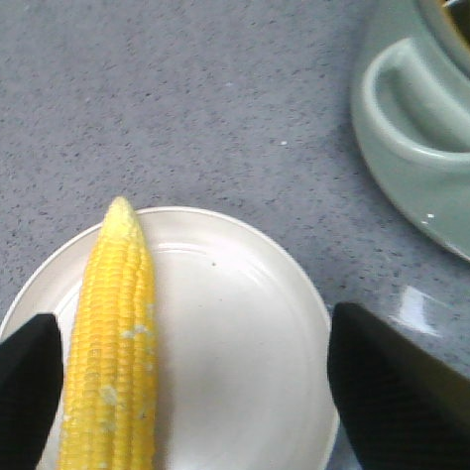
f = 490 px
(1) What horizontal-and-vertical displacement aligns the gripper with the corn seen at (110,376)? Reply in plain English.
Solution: 4.1 cm left and 9.2 cm down should do it.
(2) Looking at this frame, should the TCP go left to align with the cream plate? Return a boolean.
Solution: False
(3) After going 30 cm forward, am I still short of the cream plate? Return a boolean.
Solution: False
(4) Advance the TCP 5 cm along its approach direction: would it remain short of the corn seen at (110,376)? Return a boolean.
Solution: True
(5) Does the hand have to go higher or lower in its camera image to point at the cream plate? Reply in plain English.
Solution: That's a move down.
